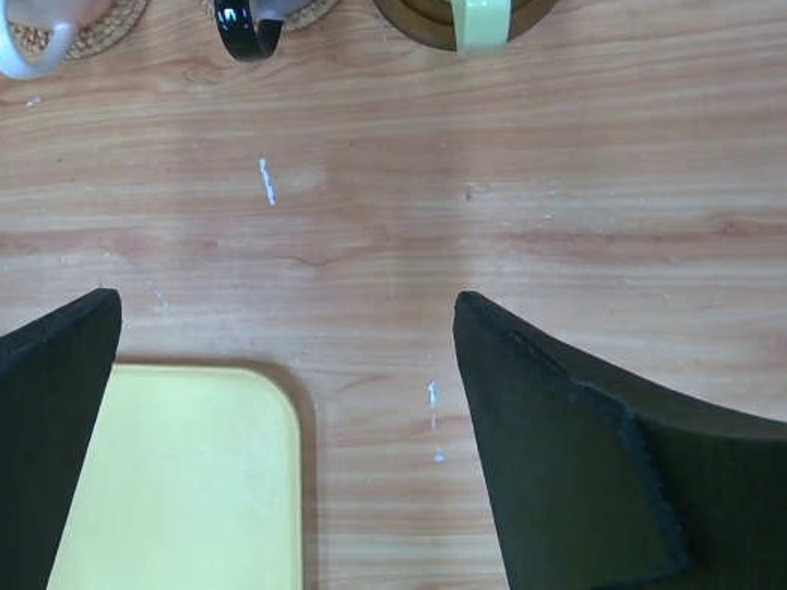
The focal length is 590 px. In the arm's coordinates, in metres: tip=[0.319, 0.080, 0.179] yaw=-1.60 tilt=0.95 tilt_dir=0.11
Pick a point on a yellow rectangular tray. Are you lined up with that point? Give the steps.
Yellow rectangular tray: at (185, 508)
Spot straight below the gripper: (356, 287)
Error right in the picture ≈ -0.095 m
Error up in the picture ≈ -0.123 m
Picture right, in the arm's axes = (cos(yaw), sin(yaw)) = (cos(-1.60), sin(-1.60)) = (-0.029, -1.000)
Picture up, in the arm's axes = (-sin(yaw), cos(yaw)) = (1.000, -0.029)
Move = error right × picture right + error up × picture up = -0.095 × (-0.029, -1.000) + (-0.123) × (1.000, -0.029) = (-0.120, 0.099) m
New position = tip + move = (0.319, 0.080) + (-0.120, 0.099) = (0.199, 0.179) m
Distance to move = √((-0.120)² + 0.099²) = 0.156 m
Lined up (within 0.02 m)? 0.156 ≥ 0.02, so no
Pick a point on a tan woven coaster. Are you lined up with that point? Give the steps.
Tan woven coaster: at (131, 0)
Spot straight below the gripper: (356, 287)
Error right in the picture ≈ -0.128 m
Error up in the picture ≈ 0.164 m
Picture right, in the arm's axes = (cos(yaw), sin(yaw)) = (cos(-1.60), sin(-1.60)) = (-0.029, -1.000)
Picture up, in the arm's axes = (-sin(yaw), cos(yaw)) = (1.000, -0.029)
Move = error right × picture right + error up × picture up = -0.128 × (-0.029, -1.000) + 0.164 × (1.000, -0.029) = (0.168, 0.123) m
New position = tip + move = (0.319, 0.080) + (0.168, 0.123) = (0.487, 0.203) m
Distance to move = √(0.168² + 0.123²) = 0.208 m
Lined up (within 0.02 m)? 0.208 ≥ 0.02, so no
